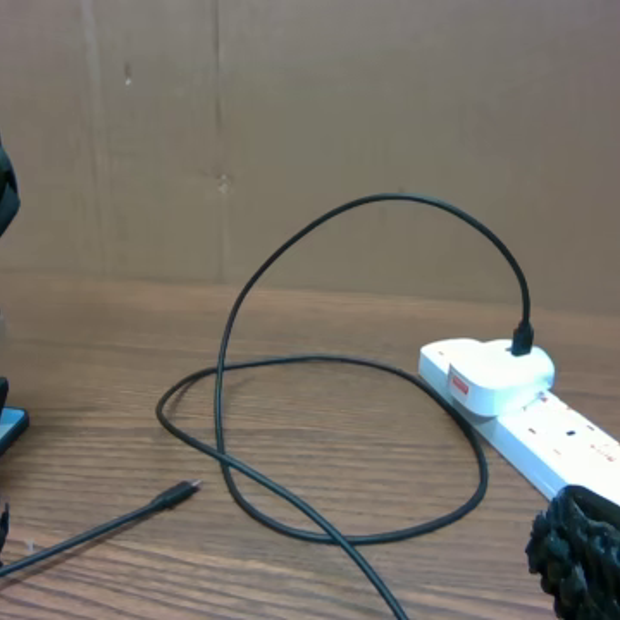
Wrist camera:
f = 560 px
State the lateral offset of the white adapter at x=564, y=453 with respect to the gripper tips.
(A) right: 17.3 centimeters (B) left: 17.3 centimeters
A
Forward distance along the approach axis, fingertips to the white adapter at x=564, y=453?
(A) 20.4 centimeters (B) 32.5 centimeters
A
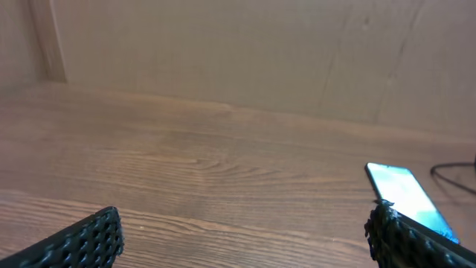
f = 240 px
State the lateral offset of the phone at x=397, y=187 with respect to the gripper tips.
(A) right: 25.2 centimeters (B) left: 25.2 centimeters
A
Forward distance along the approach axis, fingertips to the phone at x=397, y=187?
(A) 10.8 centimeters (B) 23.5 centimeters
B
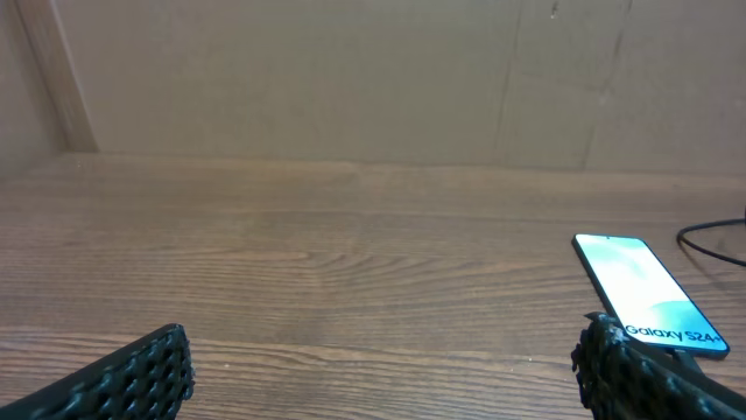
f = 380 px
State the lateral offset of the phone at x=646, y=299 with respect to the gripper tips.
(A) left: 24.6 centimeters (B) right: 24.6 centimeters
B
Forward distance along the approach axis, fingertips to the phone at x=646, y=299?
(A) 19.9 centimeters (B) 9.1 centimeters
A
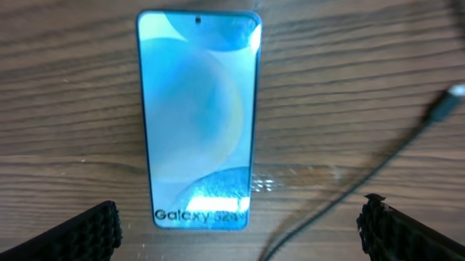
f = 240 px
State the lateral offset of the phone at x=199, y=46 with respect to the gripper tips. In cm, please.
left: 2.0 centimeters
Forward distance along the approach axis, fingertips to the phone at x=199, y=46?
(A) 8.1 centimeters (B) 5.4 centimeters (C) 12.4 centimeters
A
